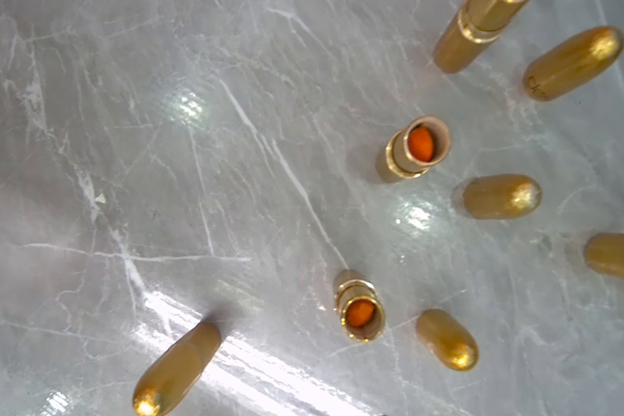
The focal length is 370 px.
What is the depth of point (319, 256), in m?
0.194
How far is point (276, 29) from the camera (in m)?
0.189
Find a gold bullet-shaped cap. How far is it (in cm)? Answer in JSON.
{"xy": [176, 370], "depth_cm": 15.3}
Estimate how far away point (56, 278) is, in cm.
21.8
